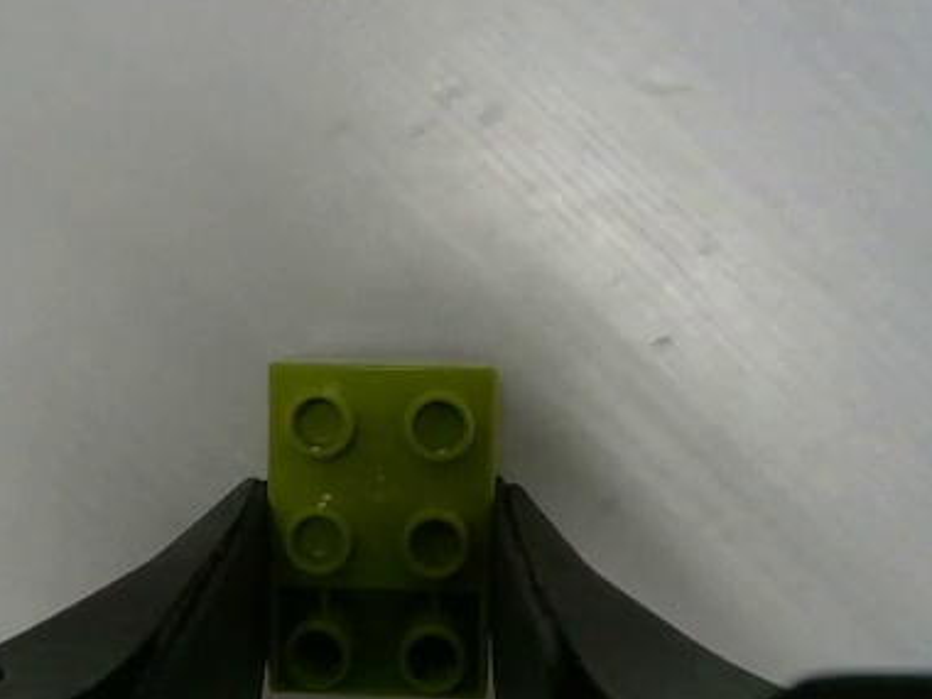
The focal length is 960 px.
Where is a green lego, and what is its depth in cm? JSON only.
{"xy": [383, 447], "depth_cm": 13.1}
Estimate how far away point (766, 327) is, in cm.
15.0
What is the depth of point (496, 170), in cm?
15.2
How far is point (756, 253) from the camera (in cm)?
14.9
